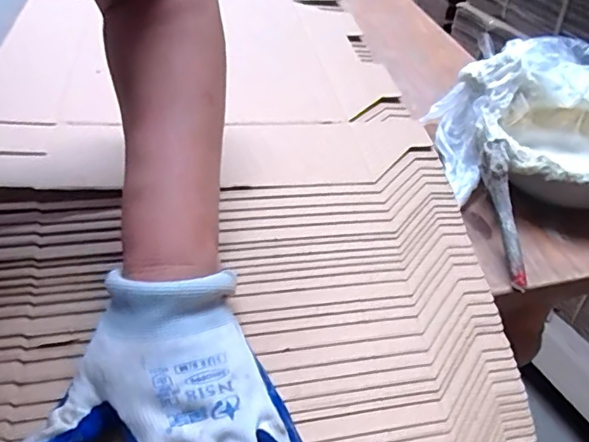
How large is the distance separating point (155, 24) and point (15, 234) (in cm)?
18.3

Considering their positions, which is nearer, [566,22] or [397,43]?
[397,43]

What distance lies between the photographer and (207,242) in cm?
35.5

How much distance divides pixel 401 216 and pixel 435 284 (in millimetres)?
68

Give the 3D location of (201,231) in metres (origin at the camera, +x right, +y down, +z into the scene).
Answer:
(-0.058, 0.007, 0.351)

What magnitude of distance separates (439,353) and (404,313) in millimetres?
39

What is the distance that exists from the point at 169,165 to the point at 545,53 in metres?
0.490

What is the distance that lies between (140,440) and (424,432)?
0.175 m

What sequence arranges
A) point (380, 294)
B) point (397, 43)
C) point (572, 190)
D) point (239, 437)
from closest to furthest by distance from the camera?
1. point (239, 437)
2. point (380, 294)
3. point (572, 190)
4. point (397, 43)

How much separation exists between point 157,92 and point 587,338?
126.4 cm

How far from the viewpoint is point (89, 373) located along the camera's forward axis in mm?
317

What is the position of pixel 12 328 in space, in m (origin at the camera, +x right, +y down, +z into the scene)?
(-0.182, 0.071, 0.369)

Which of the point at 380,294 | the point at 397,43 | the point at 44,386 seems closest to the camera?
the point at 44,386

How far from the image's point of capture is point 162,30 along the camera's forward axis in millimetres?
363

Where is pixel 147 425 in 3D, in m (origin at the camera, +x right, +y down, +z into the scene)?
(-0.081, 0.114, 0.305)

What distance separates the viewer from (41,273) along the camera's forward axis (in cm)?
39.5

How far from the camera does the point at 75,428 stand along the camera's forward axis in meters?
0.304

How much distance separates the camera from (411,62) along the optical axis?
845 mm

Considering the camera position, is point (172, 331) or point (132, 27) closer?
point (172, 331)

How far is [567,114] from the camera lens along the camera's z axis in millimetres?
636

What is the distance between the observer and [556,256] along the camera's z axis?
1.668 ft

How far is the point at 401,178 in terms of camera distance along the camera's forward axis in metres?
0.486

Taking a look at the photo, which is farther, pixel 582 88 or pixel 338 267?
pixel 582 88
